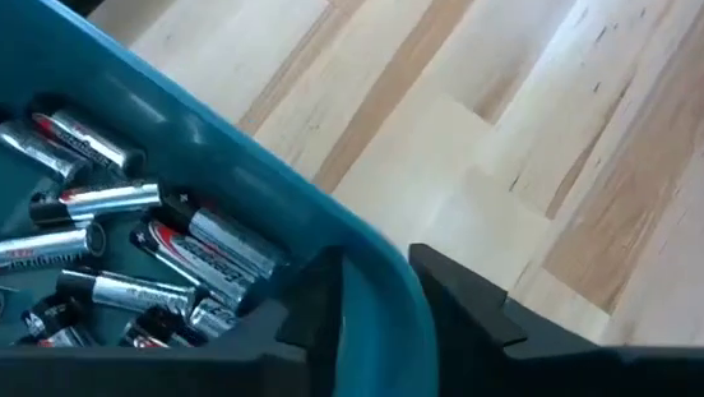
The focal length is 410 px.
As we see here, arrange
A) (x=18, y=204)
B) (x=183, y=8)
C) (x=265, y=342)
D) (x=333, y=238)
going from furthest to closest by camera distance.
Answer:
1. (x=183, y=8)
2. (x=18, y=204)
3. (x=333, y=238)
4. (x=265, y=342)

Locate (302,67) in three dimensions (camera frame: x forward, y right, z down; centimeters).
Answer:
(19.1, -2.3, -6.1)

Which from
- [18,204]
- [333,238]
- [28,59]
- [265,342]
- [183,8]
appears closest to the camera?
[265,342]

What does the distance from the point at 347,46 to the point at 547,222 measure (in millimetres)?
124

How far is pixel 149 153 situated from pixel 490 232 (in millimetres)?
150

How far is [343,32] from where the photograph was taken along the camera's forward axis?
197mm

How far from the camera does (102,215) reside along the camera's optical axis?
15.8 cm

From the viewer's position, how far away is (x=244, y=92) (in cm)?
18.6

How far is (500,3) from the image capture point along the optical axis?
21.1cm

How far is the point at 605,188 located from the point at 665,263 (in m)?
0.04

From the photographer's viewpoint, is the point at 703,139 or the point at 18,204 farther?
the point at 703,139

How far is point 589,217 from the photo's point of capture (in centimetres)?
19.4

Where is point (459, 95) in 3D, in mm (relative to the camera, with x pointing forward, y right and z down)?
(198, 51, -50)

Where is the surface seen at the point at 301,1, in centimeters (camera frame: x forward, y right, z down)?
(19.8, -2.5, -9.5)

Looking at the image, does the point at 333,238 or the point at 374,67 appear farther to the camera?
the point at 374,67

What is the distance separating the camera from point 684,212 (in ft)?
0.66

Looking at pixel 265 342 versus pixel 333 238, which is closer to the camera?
pixel 265 342

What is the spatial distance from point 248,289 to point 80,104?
99 mm

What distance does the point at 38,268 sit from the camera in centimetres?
15.7

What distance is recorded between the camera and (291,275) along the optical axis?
0.532 feet

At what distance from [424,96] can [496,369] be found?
0.505ft

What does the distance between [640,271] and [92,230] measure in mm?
236

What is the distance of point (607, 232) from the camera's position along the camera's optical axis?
7.61 inches
